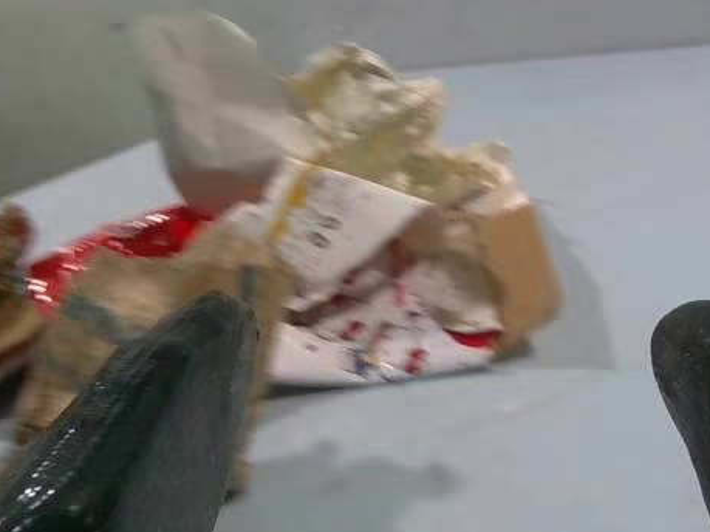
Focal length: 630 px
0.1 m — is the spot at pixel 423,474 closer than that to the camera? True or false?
False.
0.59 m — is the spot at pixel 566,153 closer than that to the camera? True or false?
True.
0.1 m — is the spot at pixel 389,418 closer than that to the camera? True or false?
False.
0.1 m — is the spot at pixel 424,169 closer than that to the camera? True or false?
False.
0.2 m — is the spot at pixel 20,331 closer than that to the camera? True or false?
False.
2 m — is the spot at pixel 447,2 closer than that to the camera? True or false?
True.
